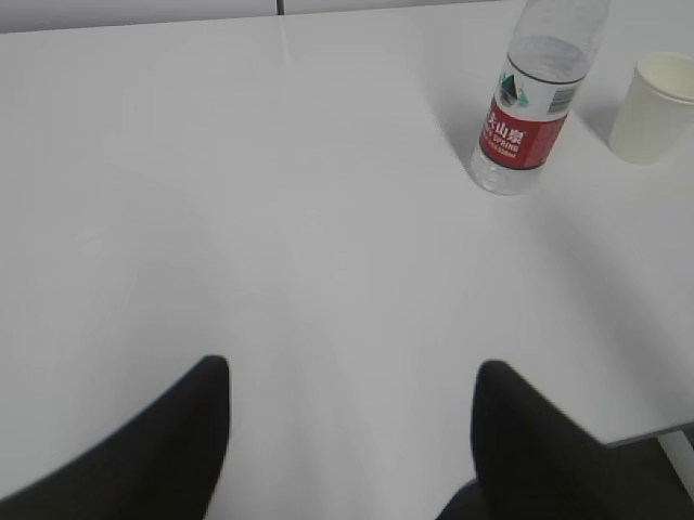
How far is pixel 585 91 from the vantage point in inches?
23.01

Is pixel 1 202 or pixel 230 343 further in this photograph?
pixel 1 202

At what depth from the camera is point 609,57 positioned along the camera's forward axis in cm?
63.3

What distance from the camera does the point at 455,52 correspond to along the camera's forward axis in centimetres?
62.5

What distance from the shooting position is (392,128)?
0.529m

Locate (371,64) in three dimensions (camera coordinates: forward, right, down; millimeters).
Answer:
(601, 27, -200)

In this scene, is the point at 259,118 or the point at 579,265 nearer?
the point at 579,265

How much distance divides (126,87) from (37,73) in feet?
0.319

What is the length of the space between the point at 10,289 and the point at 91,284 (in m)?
0.056

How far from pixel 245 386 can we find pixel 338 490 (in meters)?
0.087

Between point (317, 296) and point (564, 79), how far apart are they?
0.777 ft

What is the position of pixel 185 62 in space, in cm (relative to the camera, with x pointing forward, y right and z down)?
(58.6, -17.6, -19.6)

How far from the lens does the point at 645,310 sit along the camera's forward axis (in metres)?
0.400

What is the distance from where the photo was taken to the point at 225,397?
112 millimetres

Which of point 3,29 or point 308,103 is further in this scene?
point 3,29

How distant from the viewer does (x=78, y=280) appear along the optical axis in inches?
15.55

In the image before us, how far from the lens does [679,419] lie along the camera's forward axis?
0.345 m

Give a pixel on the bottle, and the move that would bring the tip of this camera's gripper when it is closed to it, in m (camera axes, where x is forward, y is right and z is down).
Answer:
(528, 113), offset (0.287, 0.136, -0.130)
